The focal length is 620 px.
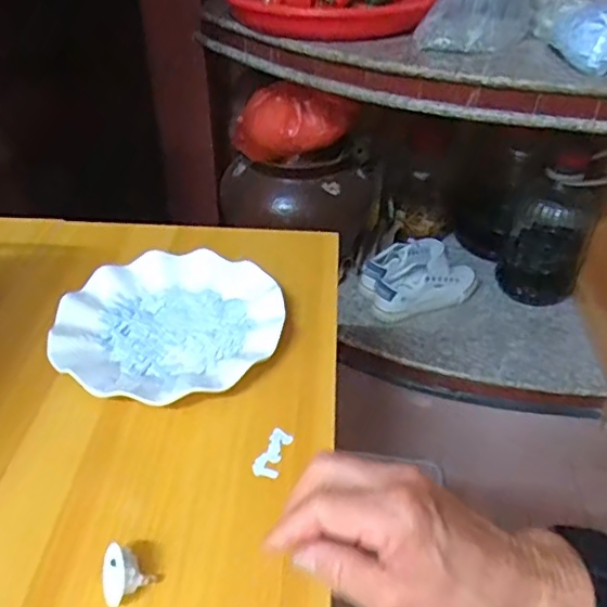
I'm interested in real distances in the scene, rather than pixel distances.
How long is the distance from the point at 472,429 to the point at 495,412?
2.81 inches

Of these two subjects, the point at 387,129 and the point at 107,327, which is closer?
the point at 107,327

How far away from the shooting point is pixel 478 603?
0.280 meters

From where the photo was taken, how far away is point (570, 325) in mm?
1266

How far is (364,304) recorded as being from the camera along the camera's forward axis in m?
1.282

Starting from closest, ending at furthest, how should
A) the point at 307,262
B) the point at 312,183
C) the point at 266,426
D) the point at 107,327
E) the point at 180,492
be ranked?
the point at 180,492 → the point at 266,426 → the point at 107,327 → the point at 307,262 → the point at 312,183

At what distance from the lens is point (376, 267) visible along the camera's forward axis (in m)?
1.271

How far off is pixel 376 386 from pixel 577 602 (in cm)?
90.7

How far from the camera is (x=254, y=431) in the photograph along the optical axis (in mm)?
450

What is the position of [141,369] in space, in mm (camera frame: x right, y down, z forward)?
(-127, 52, 488)

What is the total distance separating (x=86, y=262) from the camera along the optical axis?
0.619 m

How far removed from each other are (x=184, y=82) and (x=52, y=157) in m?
0.377

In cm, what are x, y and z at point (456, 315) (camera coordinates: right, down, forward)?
(31.1, 2.5, 125.8)

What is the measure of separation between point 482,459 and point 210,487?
77.3 centimetres

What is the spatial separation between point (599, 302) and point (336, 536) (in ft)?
3.702

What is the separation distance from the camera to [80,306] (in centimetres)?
52.9

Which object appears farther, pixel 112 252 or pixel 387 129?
pixel 387 129

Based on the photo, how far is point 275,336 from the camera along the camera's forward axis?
0.502 metres

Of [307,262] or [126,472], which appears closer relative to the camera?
[126,472]

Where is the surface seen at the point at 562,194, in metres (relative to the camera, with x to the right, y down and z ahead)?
(0.496, -0.209, 1.191)

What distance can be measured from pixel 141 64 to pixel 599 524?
3.921ft

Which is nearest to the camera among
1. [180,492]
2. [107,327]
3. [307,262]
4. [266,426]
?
[180,492]

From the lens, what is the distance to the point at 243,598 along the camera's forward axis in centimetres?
35.0
